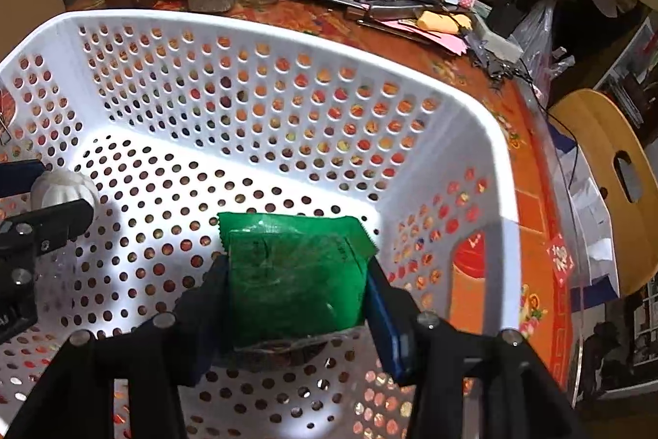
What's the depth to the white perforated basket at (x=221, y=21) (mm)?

The camera is 140 mm from the white perforated basket at (x=221, y=21).

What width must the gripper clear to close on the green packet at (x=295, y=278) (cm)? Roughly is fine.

Roughly 5 cm.

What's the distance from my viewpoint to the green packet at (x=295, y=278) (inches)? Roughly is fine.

About 4 in.

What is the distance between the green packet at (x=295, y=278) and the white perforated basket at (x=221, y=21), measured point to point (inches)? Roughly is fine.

About 5 in, straight-line.

